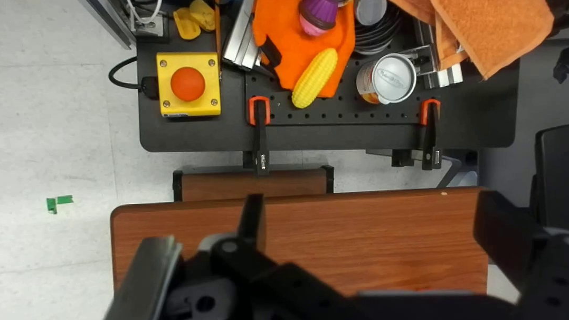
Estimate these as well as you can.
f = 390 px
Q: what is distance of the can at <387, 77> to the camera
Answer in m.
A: Around 0.525 metres.
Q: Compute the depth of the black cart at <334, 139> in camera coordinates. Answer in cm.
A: About 58.6 centimetres.
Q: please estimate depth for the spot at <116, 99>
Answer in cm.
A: The camera is 121.8 centimetres from the spot at <116, 99>.
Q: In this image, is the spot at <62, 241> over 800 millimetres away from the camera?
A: Yep
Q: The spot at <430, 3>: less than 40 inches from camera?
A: Yep
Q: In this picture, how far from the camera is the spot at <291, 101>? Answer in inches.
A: I'd estimate 21.9 inches.
